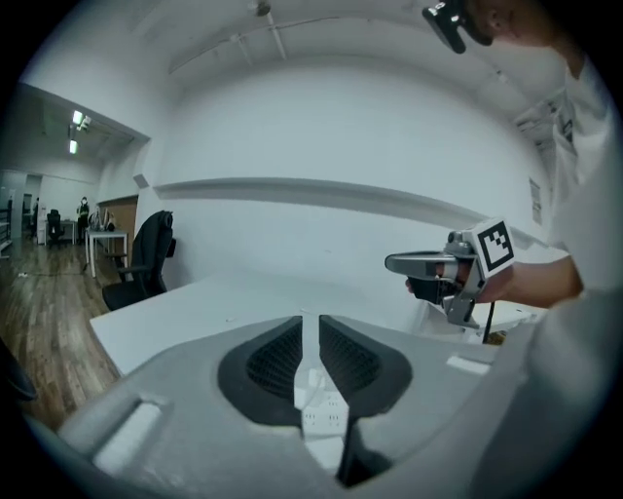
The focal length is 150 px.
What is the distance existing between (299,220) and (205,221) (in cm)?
105.8

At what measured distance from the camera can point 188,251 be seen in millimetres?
1459

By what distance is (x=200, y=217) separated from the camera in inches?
55.23

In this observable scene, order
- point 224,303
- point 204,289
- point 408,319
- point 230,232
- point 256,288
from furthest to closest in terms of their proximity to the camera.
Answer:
point 230,232 → point 408,319 → point 256,288 → point 204,289 → point 224,303

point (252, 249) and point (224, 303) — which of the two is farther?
point (252, 249)

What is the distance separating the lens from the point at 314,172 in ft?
3.30

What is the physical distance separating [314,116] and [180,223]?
189.6 centimetres

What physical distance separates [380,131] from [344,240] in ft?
3.03

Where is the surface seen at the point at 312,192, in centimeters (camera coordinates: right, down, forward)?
(2.2, -45.3, 117.9)

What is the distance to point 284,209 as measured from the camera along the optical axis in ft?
4.03

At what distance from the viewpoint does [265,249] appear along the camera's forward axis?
1276 mm

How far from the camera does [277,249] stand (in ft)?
4.12

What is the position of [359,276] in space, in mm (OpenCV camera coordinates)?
(402, 240, 1147)

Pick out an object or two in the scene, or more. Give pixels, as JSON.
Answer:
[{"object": "strip", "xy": [321, 416]}, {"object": "black office chair", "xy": [147, 257]}]

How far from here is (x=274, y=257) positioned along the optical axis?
49.85 inches

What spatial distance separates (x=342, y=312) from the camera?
0.67 m

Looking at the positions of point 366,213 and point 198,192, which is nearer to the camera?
point 366,213

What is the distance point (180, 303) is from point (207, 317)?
174 millimetres
